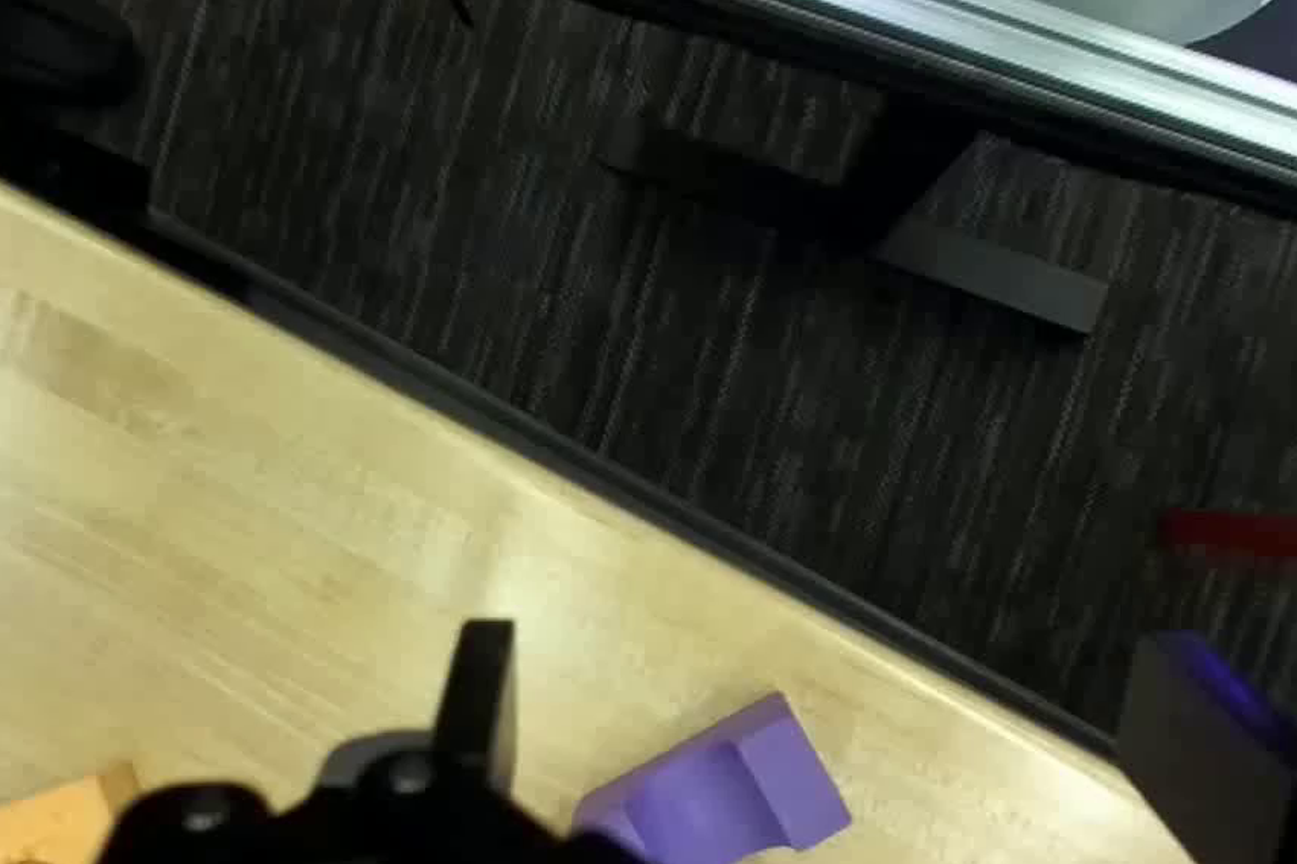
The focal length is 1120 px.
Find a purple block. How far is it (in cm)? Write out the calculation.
Pixel: (732, 797)
Edge pixels: (673, 749), (734, 861)
Apparent span = √((734 - 673)² + (861 - 749)²) = 128 px
True span ≈ 3.9 cm
Distance from the camera = focal length × true span / apparent span = 1120 × 3.9 / 128 = 34.1 cm
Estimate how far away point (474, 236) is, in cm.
135.3
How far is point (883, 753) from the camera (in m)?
0.36
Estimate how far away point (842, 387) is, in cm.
134.7
